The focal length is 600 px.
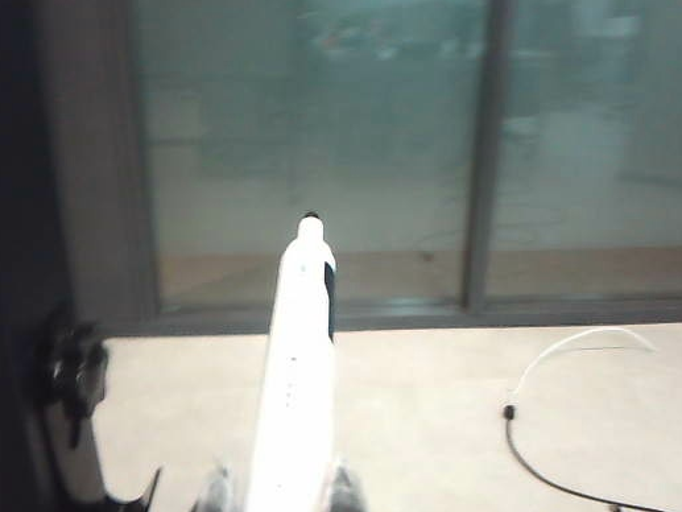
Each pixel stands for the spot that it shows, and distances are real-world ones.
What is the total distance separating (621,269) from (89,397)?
2075 millimetres

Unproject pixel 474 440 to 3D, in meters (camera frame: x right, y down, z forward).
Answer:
(0.320, 0.443, 1.456)

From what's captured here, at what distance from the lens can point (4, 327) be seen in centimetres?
13.0

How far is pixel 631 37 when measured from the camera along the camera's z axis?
1.672 metres

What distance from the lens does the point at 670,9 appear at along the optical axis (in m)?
1.657

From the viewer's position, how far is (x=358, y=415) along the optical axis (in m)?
1.525

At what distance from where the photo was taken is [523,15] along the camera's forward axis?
1.598 meters

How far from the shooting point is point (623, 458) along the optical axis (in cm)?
147.6

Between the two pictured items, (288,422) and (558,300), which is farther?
(558,300)

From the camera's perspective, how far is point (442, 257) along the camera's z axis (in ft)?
6.064

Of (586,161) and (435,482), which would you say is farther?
(586,161)

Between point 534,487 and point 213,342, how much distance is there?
0.983 metres

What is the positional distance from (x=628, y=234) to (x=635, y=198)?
0.120 metres

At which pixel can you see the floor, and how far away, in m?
(435, 424), 1.502 m

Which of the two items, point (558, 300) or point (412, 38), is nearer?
point (412, 38)

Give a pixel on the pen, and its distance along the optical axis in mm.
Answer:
(296,383), 110 mm

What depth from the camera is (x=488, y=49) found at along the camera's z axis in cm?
161.6

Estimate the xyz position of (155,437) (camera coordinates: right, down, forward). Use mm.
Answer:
(-437, 426, 1415)

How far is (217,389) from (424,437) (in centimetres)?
55.3
